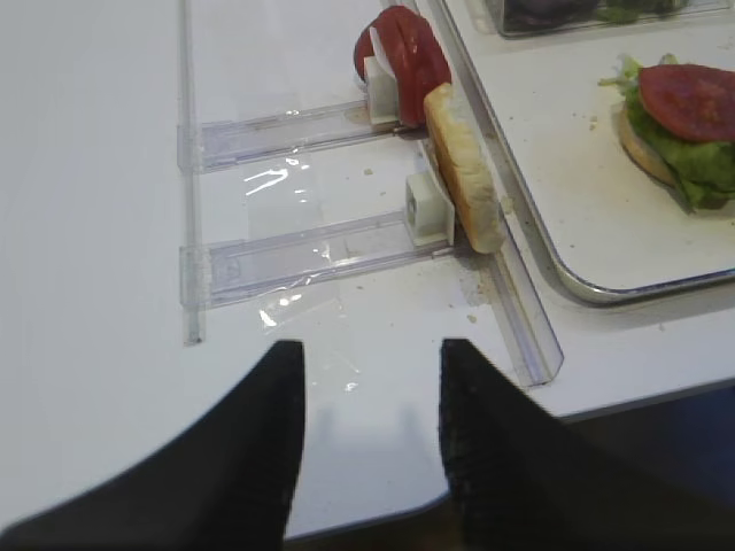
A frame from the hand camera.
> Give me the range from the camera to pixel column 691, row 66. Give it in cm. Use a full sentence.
The z-distance from the camera to pixel column 691, row 66 is 34.9cm.
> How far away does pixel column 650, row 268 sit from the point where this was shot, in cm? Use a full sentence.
In this image, the depth of pixel column 650, row 268 is roughly 32.0cm.
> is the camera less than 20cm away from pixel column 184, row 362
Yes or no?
No
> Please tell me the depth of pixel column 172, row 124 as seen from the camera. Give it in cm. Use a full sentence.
Pixel column 172, row 124 has a depth from the camera of 41.2cm.
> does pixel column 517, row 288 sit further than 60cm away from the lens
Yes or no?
No
